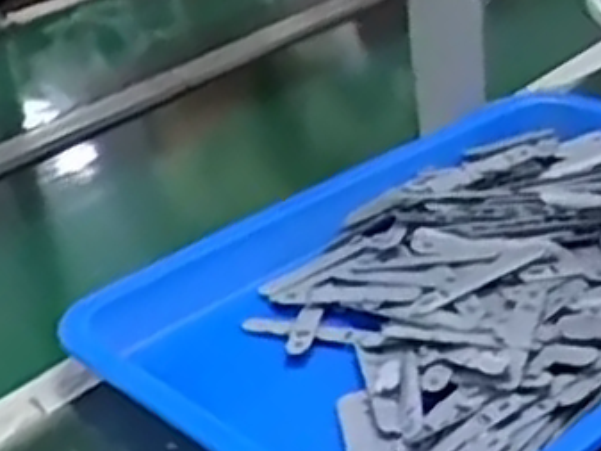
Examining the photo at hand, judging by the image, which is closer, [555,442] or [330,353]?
[555,442]

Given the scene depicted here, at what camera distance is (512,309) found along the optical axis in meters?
0.727

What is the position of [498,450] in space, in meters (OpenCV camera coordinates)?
(0.102, 0.115, 0.620)

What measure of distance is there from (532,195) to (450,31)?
7.30 inches

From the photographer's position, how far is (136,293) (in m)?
0.765

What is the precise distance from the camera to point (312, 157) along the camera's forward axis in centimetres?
214.3

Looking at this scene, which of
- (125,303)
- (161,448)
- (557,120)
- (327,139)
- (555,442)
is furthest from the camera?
(327,139)

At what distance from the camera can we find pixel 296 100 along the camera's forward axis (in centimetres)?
204.5

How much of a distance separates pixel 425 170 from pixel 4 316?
51.24 inches

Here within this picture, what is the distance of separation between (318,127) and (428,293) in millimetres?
1331

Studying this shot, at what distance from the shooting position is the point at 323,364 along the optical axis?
28.90 inches

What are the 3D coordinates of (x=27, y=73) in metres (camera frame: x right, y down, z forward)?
(-0.361, -0.199, 1.651)

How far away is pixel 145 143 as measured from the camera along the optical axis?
7.191ft

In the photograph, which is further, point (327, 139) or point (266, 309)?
point (327, 139)

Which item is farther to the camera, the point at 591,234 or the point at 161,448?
the point at 591,234

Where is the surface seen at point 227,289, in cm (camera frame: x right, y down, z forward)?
(-4.8, 4.2, 79.9)

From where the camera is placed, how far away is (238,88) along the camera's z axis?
207.1cm

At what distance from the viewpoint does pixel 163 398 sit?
0.673 meters

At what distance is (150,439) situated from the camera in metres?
0.697

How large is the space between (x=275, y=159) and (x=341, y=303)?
141.0 centimetres

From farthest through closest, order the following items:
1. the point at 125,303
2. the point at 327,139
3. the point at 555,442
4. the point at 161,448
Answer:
the point at 327,139 → the point at 125,303 → the point at 161,448 → the point at 555,442

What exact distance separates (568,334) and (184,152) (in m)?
1.559

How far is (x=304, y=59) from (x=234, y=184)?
35.3 cm
